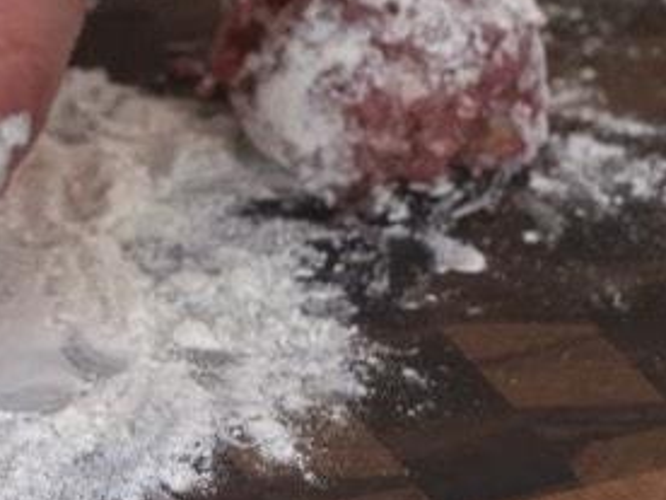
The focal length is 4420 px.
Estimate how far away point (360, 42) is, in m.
0.994
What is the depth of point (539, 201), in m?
0.993
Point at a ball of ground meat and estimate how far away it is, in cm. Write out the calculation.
Pixel: (387, 54)
Edges: (213, 51), (544, 56)
Span in the image = sqrt((544 - 213)**2 + (56 - 51)**2) = 331 px
True span ~ 7.4 cm
Depth = focal length * true span / span in the image = 4420 * 7.4 / 331 = 98.8 cm
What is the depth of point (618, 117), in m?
1.027
